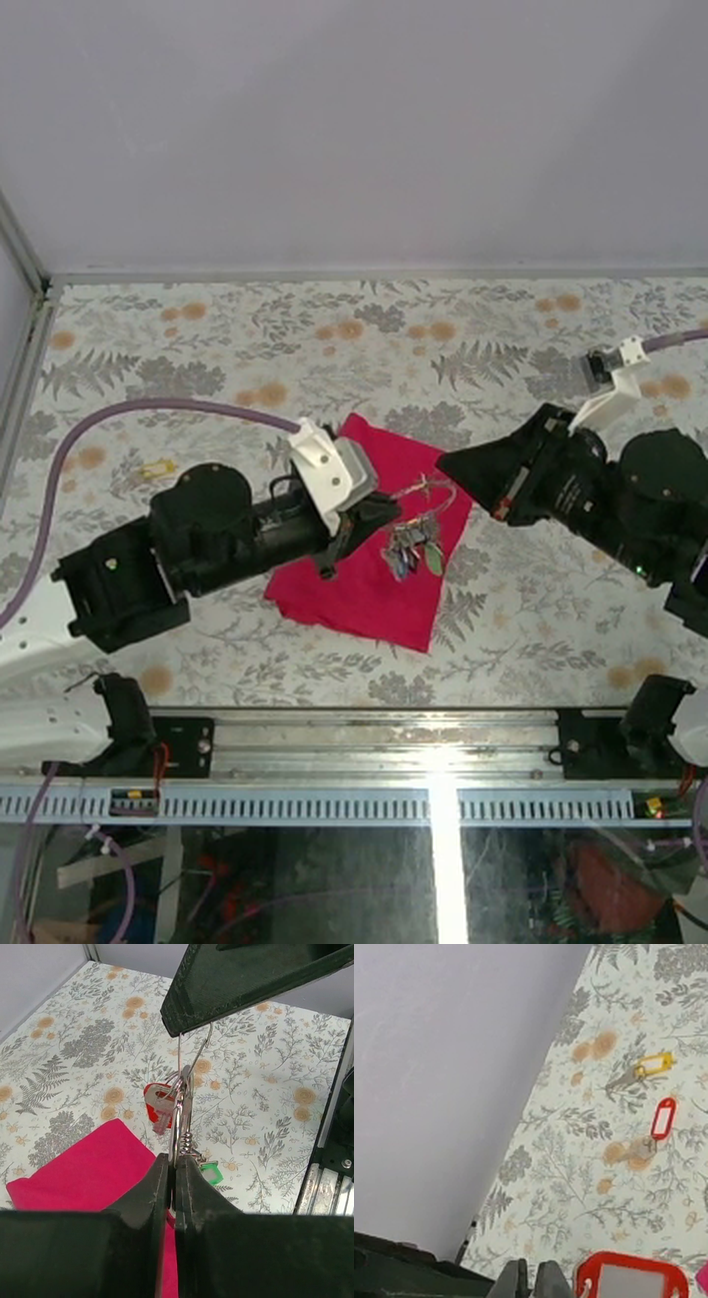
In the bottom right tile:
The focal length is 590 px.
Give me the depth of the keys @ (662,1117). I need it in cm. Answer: 63.0 centimetres or so.
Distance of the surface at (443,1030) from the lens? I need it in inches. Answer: 32.8 inches or so.
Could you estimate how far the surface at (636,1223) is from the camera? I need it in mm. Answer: The surface at (636,1223) sits about 598 millimetres away.
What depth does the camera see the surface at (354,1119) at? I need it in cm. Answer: I'd estimate 78.2 centimetres.
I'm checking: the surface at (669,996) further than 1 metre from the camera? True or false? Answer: false
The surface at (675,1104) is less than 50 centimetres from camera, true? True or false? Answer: false
